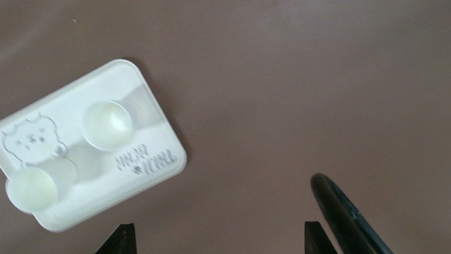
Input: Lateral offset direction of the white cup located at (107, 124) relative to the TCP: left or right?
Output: left
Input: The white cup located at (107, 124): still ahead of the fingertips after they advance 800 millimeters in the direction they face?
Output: no
